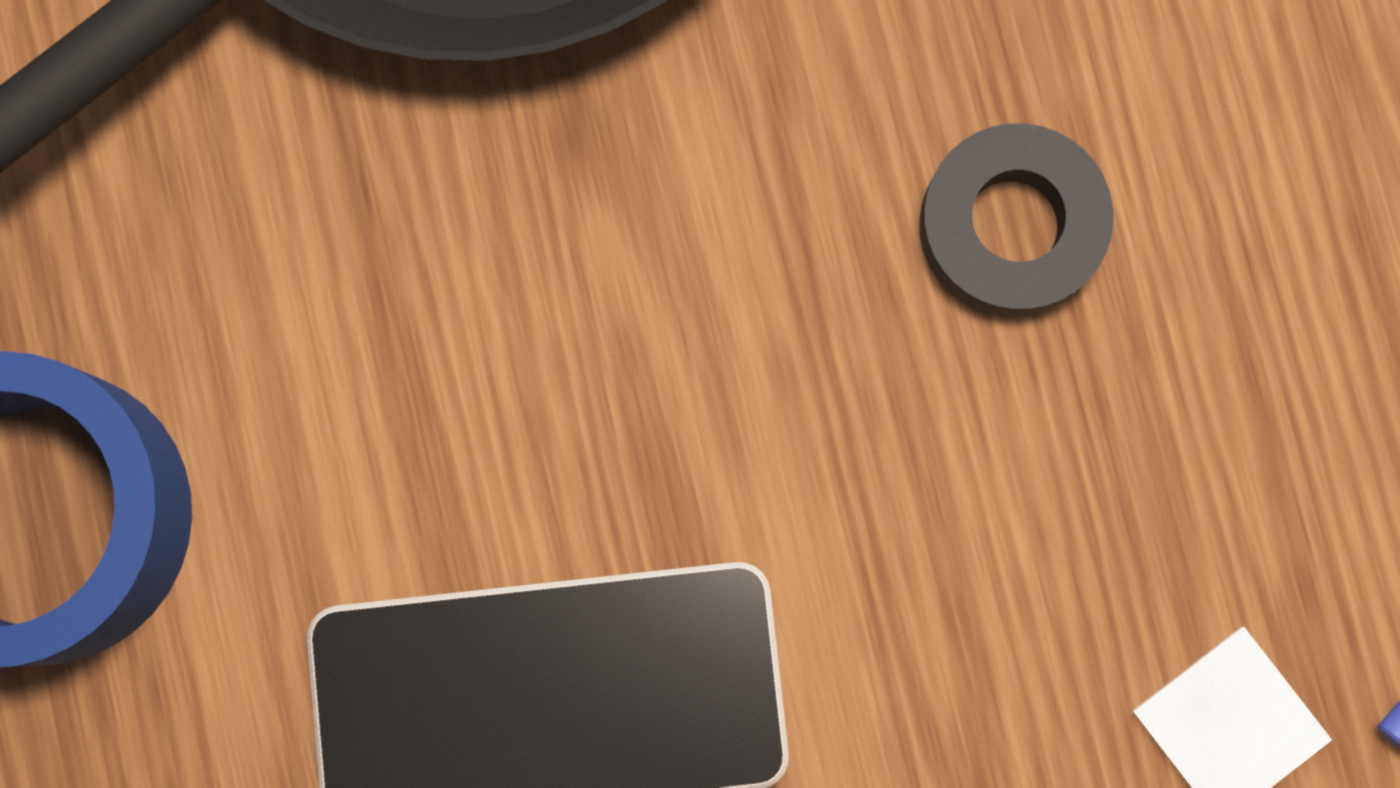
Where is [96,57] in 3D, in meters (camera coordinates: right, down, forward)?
(-0.198, -0.110, 0.678)

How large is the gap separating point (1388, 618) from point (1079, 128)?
7.85 inches

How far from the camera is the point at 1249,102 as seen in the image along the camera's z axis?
2.389 feet

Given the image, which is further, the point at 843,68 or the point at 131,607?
the point at 843,68

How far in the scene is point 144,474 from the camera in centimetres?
66.8

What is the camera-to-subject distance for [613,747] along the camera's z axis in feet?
2.28

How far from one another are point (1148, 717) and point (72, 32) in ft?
1.40

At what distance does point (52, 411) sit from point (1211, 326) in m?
0.40

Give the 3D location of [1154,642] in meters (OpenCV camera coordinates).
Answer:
(0.155, 0.085, 0.707)

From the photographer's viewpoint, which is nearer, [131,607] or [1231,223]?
[131,607]

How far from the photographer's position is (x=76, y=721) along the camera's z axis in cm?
70.6

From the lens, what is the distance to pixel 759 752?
0.69m

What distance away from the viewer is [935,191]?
2.316 ft

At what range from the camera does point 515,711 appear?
0.70 m

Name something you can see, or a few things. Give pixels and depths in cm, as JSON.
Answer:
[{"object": "tile", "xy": [1231, 719], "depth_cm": 70.0}]

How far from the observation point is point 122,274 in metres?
0.72

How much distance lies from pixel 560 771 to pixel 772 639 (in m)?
0.08
